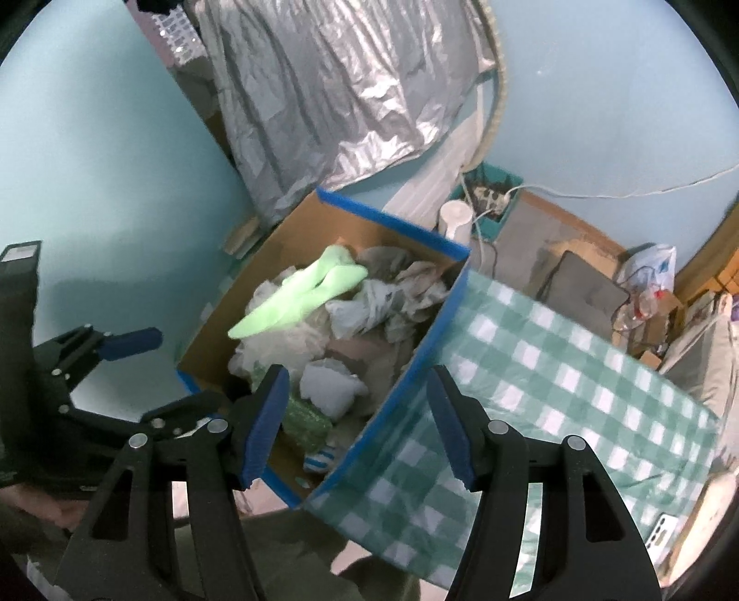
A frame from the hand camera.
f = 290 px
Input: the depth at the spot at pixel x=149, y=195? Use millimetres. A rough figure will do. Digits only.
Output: 307
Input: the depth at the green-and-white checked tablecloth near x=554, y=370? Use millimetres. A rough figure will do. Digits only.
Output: 288
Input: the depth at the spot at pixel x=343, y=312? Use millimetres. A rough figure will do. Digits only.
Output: 260
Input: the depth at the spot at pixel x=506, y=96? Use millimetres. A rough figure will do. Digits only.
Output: 780
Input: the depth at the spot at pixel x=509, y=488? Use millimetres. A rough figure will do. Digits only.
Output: 50
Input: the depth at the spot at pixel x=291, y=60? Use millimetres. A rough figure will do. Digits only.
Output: 308
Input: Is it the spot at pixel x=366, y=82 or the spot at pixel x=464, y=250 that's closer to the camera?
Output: spot at pixel x=464, y=250
